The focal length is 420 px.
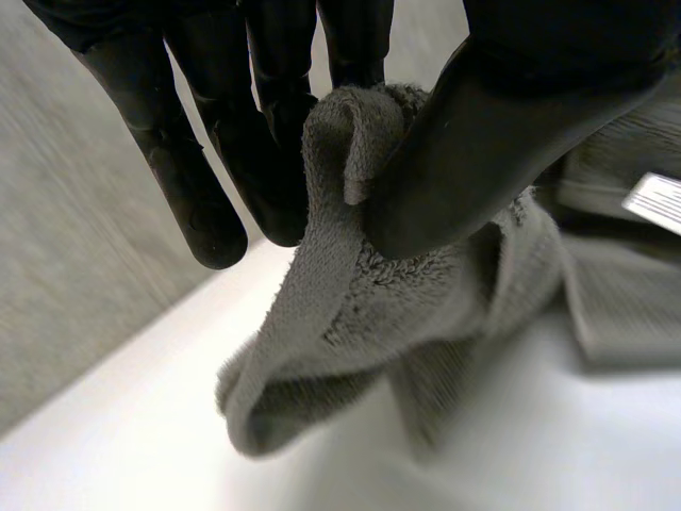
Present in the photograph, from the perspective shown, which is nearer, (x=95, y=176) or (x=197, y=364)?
(x=197, y=364)

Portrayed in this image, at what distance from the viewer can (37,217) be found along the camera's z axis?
55.3 cm

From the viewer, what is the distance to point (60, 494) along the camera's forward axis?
40.0cm

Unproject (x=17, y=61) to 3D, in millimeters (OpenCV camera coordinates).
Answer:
(-418, -255, 535)

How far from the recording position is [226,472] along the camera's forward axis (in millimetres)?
341

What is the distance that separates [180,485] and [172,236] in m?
0.409

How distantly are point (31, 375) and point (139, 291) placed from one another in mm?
172

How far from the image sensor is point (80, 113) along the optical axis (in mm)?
579

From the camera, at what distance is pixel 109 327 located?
611 mm

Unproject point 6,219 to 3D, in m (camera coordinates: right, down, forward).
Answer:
(-0.432, -0.051, 0.534)

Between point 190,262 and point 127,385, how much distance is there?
8.95 inches

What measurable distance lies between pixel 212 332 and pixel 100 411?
155 millimetres

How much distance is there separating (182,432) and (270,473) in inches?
4.85

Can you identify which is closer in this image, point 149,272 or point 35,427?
point 35,427

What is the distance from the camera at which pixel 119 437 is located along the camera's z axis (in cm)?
43.6

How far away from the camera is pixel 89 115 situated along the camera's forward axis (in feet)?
1.922

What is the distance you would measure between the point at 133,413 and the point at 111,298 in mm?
218

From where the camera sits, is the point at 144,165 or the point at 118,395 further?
the point at 144,165

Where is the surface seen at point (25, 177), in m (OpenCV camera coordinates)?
(-0.416, -0.108, 0.543)

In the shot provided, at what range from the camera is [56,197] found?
56.6 cm

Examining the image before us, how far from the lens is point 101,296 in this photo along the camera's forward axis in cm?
60.4
